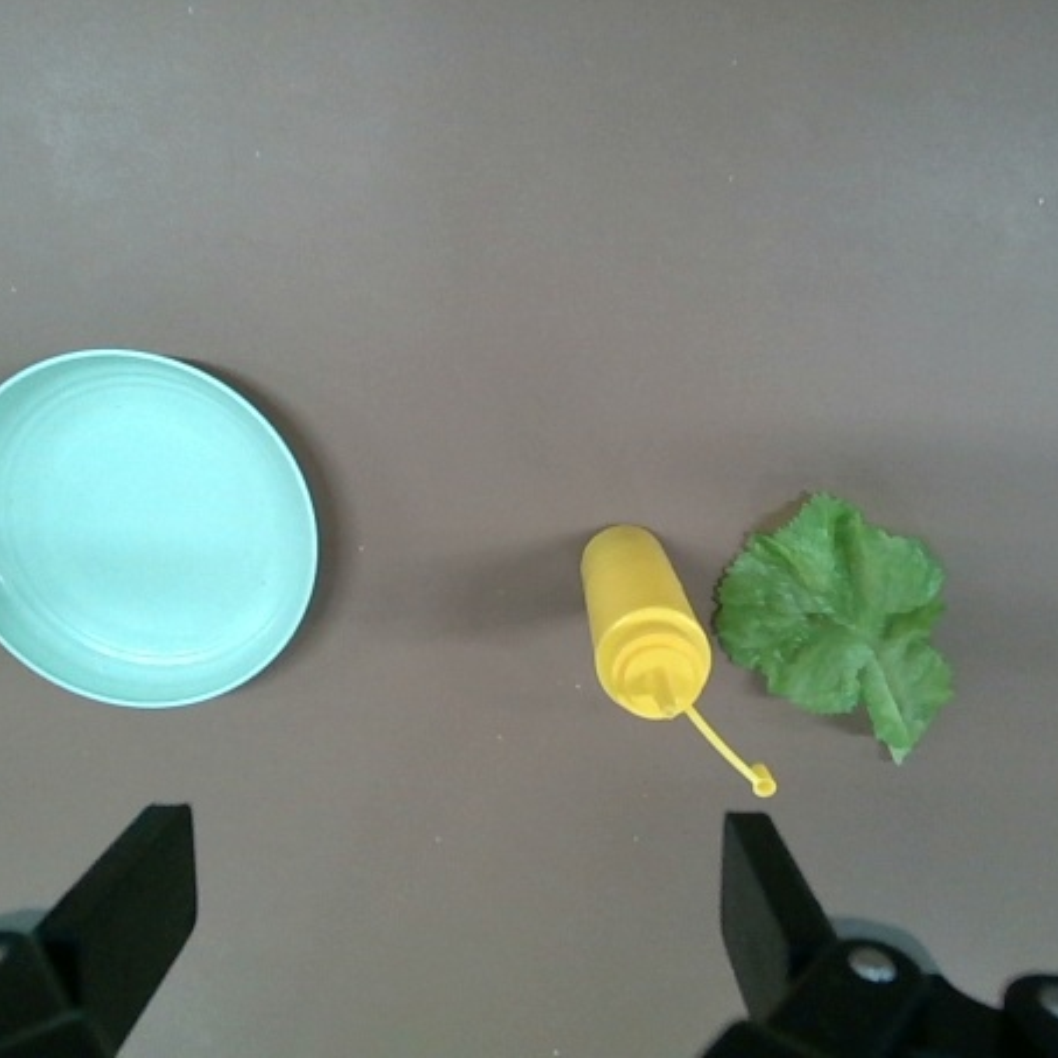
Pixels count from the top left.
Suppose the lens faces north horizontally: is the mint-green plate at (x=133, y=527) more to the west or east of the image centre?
West.
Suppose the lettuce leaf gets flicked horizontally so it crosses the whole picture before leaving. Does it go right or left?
Left.
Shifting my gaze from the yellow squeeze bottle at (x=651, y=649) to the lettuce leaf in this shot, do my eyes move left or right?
Right.
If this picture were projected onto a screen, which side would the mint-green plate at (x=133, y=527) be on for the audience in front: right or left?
Left.
